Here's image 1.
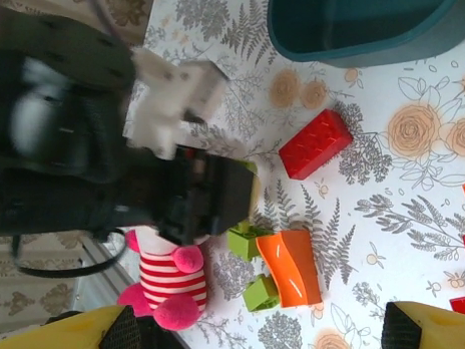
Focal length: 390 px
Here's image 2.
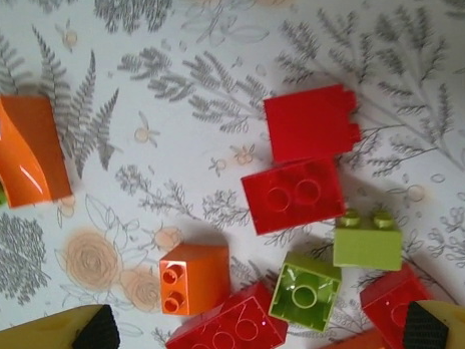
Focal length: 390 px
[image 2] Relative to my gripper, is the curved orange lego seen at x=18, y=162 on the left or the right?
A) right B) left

B

